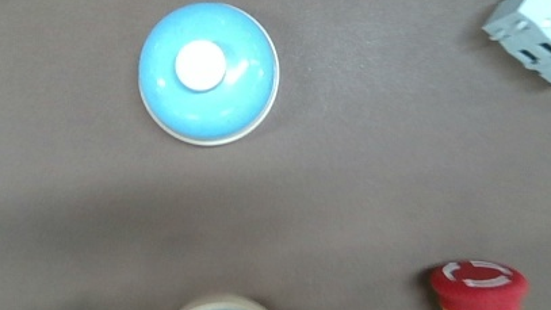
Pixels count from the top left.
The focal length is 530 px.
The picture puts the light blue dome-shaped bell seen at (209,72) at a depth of 20 centimeters.
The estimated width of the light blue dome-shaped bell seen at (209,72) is 6 centimeters.
